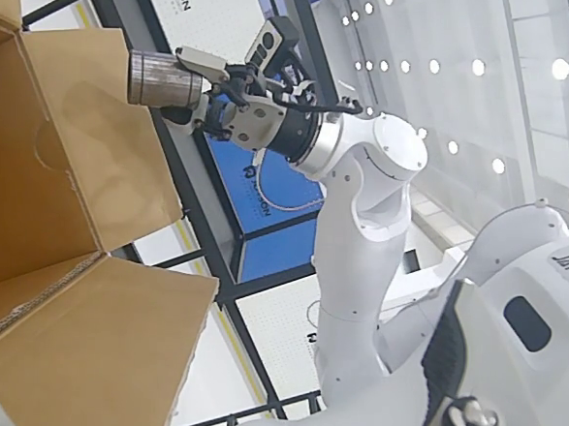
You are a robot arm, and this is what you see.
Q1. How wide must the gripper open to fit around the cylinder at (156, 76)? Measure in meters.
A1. about 0.049 m

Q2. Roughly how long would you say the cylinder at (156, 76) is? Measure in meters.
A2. about 0.072 m

